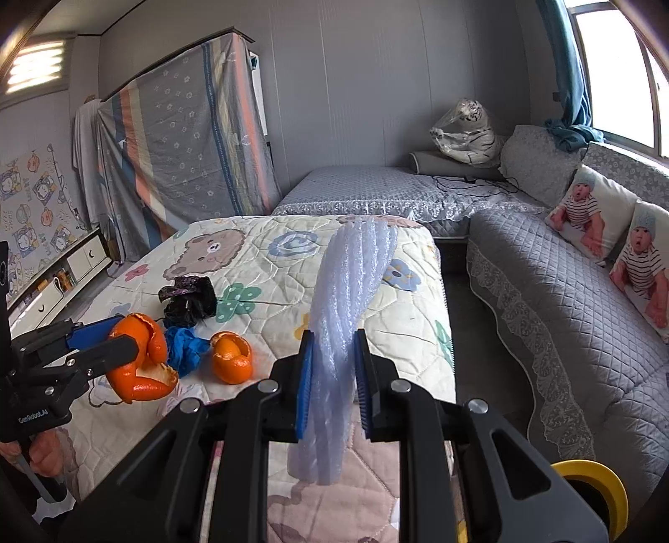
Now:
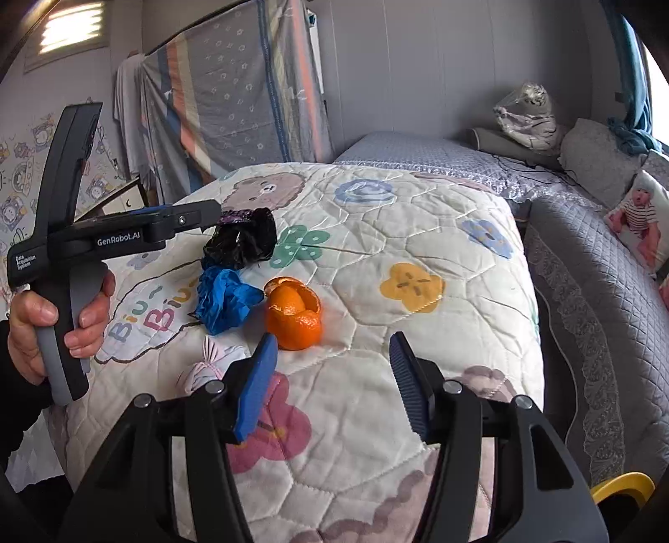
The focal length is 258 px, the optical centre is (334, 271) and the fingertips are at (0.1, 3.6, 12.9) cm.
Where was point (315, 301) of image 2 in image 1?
[247, 347]
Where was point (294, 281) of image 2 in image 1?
[231, 334]
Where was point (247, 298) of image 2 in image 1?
[199, 348]
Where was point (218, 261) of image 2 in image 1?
[175, 322]
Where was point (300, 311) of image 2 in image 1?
[235, 356]
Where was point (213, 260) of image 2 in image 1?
[171, 321]
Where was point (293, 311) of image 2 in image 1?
[230, 357]
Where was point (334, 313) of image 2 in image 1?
[262, 355]
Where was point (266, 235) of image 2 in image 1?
[208, 300]
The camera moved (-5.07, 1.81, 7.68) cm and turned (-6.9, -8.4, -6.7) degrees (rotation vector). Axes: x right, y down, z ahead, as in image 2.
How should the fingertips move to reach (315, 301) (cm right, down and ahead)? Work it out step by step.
In image 1: (247, 347)
Lens distortion: too large to triangulate
Depth ≈ 22.1 cm
Right of the camera = (x - centre x) × depth / focal length = (315 - 334) × 22.1 / 258 = -1.6 cm
Down from the camera = (y - centre y) × depth / focal length = (301 - 271) × 22.1 / 258 = 2.6 cm
Offset = (right, down, depth) - fingertips = (-1.6, 2.6, 22.1) - (0.1, 3.6, 12.9) = (-1.7, -1.0, 9.2) cm
Between the fingers? no
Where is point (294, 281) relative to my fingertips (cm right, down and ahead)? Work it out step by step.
In image 1: (231, 334)
Lens distortion: too large to triangulate
Depth ≈ 22.9 cm
Right of the camera = (x - centre x) × depth / focal length = (294 - 334) × 22.9 / 258 = -3.6 cm
Down from the camera = (y - centre y) × depth / focal length = (281 - 271) × 22.9 / 258 = 0.9 cm
Offset = (right, down, depth) - fingertips = (-3.6, 0.9, 22.9) - (0.1, 3.6, 12.9) = (-3.7, -2.7, 10.0) cm
Between the fingers? no
